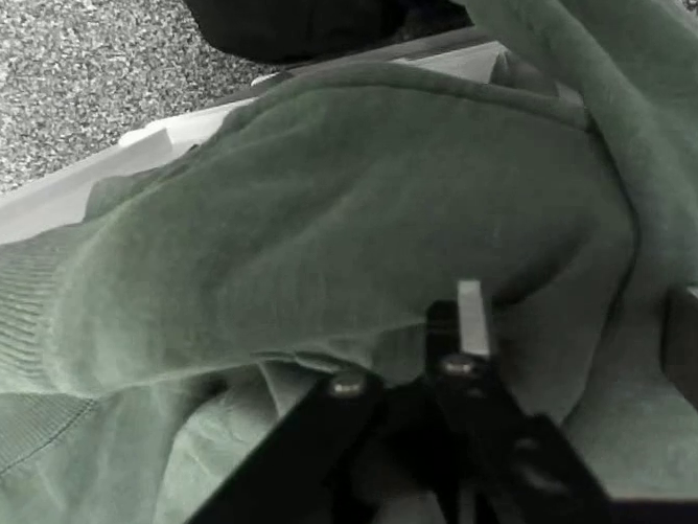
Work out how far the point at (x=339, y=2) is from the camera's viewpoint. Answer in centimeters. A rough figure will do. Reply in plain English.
Roughly 72 cm.
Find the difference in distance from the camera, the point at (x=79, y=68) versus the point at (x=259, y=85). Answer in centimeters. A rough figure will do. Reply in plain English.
Just about 13 cm.
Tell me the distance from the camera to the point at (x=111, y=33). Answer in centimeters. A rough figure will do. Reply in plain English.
Looks like 95 cm.
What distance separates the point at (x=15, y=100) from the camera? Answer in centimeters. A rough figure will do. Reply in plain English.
Estimated at 103 cm.
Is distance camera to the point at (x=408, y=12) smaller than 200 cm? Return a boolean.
True
